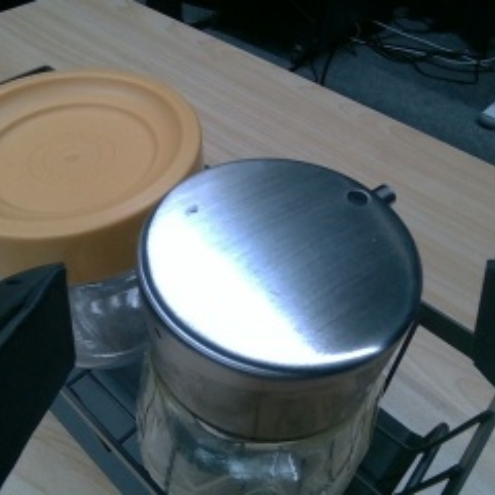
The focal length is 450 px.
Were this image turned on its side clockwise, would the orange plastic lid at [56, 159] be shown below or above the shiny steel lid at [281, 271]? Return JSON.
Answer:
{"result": "above"}
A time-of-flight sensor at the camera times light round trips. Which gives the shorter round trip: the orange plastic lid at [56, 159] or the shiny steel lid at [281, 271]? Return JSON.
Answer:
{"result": "the shiny steel lid"}
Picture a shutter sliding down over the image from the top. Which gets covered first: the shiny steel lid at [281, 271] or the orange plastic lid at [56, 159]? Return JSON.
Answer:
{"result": "the orange plastic lid"}
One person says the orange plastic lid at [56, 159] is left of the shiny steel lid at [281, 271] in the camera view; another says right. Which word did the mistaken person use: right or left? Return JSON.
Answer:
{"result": "right"}
